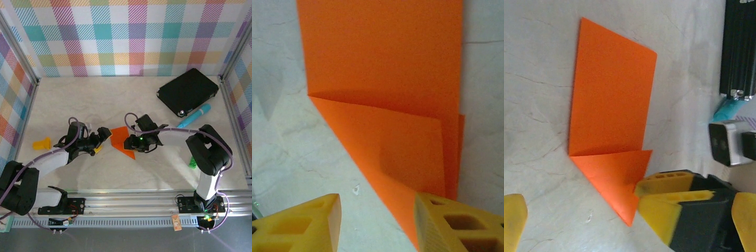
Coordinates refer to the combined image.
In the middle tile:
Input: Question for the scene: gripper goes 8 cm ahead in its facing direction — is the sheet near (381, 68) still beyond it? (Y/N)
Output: N.
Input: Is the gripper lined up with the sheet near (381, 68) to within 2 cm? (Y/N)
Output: N.
